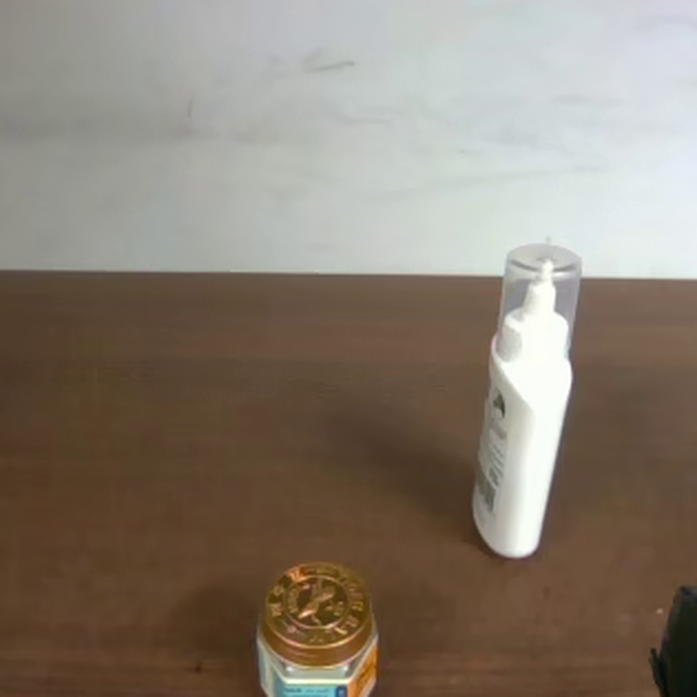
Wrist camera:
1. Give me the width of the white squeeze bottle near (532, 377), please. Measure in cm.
3.2
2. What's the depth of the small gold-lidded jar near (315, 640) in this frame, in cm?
24.7
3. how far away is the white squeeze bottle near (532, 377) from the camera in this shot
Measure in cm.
29.6
